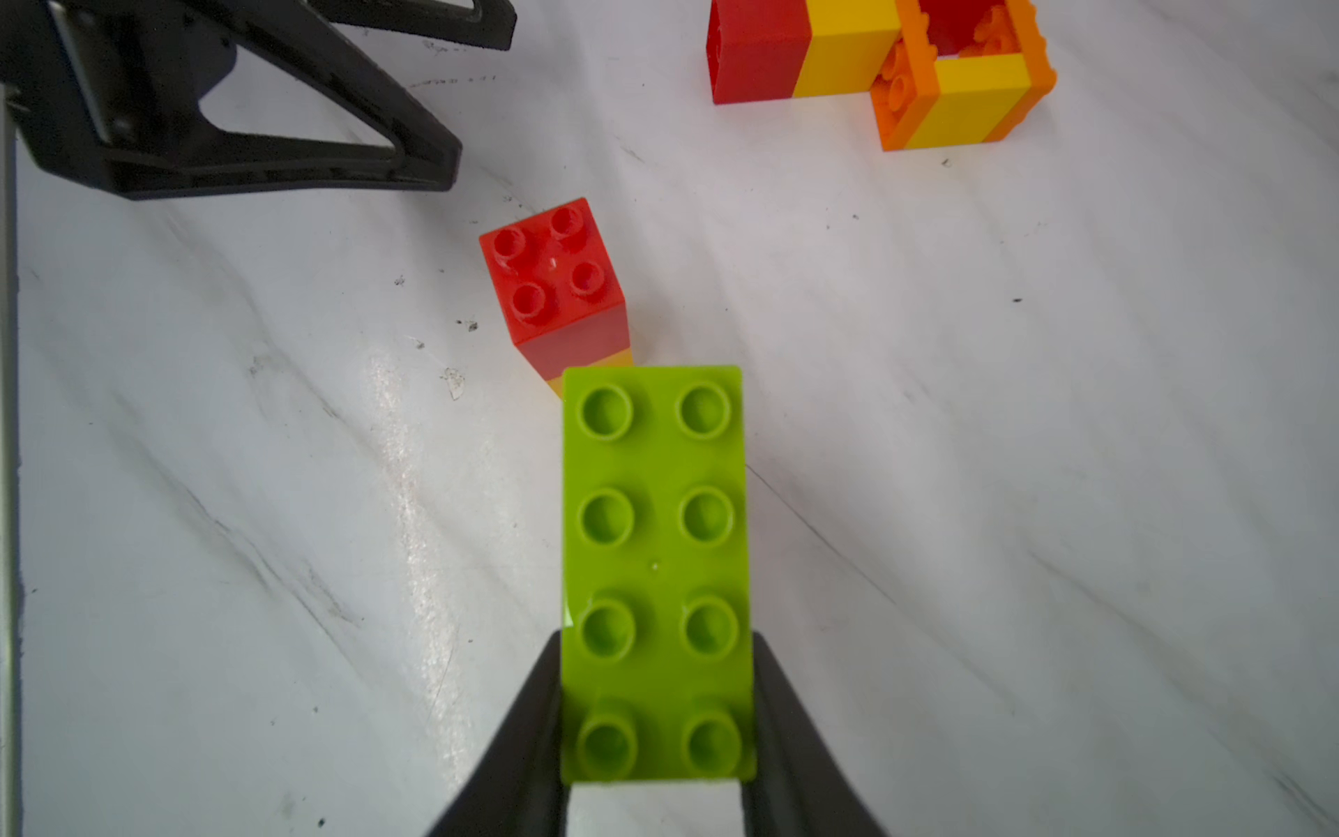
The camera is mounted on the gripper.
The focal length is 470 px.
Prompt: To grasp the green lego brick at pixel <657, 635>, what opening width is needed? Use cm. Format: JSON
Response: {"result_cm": 3.0}

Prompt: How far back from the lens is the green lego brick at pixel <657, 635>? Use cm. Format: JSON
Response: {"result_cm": 7.6}

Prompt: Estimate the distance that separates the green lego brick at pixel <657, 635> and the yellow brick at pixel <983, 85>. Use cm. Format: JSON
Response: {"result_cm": 23.9}

